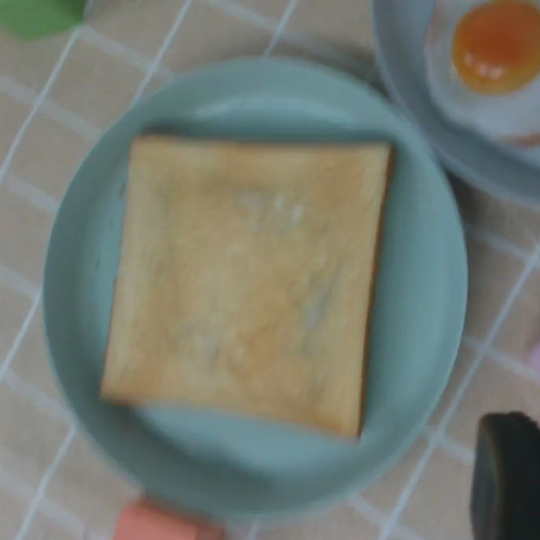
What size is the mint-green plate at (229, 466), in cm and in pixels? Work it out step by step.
True span ≈ 19.2 cm
Opposite edges: (247, 60), (263, 517)
Span in pixels = √((263 − 247)² + (517 − 60)²) = 457 px
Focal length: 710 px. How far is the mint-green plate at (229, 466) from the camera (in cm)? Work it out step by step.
Distance from the camera = focal length × true span ÷ span in pixels = 710 × 19.2 ÷ 457 = 29.8 cm
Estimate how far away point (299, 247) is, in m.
0.294
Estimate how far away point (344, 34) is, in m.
0.317
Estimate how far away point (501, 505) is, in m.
0.087
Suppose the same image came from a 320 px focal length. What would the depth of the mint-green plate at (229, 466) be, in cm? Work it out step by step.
Distance from the camera = focal length × true span ÷ span in pixels = 320 × 19.2 ÷ 457 = 13.4 cm
